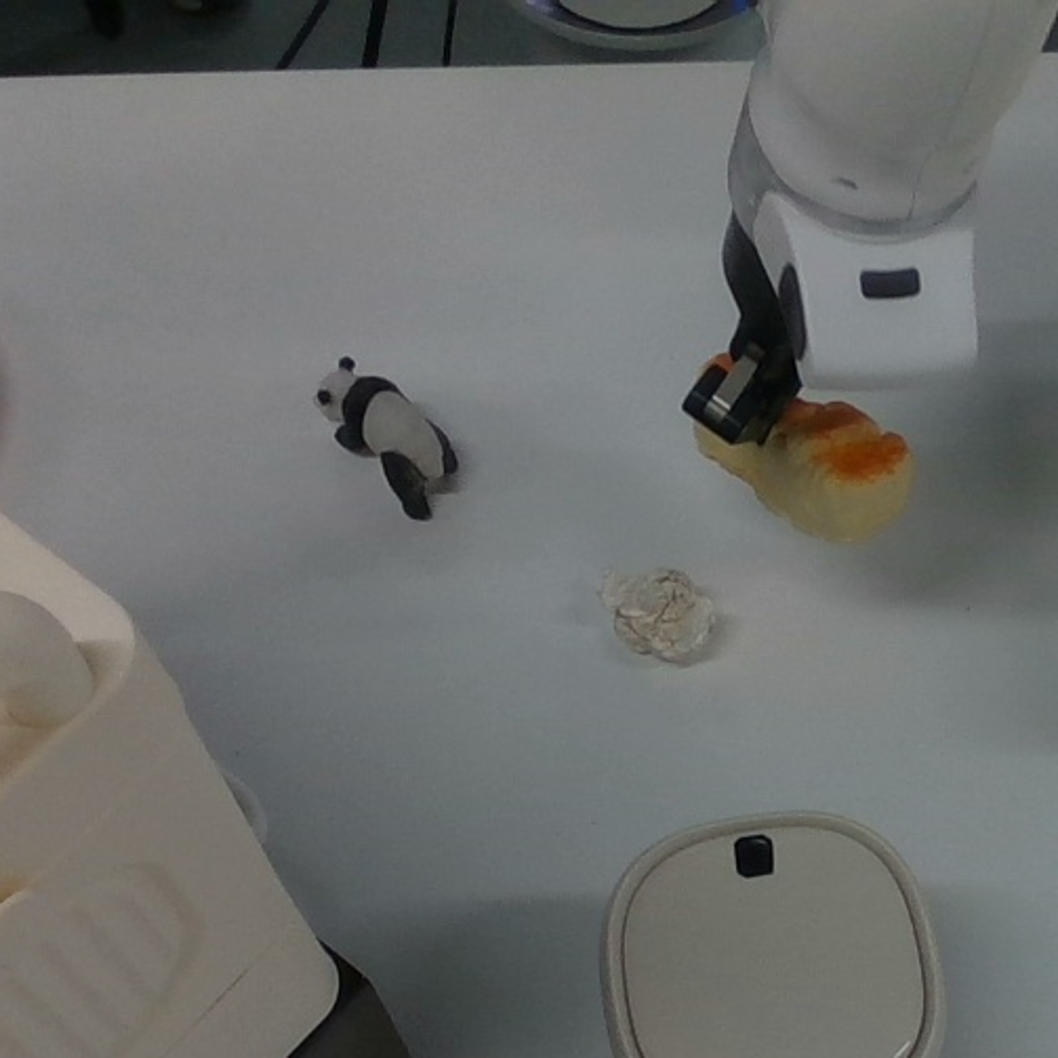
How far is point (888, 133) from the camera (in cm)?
60.5
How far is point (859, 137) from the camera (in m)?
0.61
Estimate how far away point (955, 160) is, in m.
0.64
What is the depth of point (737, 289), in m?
0.74
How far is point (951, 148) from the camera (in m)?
0.62
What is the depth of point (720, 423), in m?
0.77
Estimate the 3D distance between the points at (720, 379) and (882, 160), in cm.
16.0
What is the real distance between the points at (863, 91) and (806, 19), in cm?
2.8
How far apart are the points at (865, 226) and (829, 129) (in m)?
0.04
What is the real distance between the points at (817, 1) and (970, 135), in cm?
7.2
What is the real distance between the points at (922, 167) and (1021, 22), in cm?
7.2
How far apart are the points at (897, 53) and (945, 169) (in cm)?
7.0
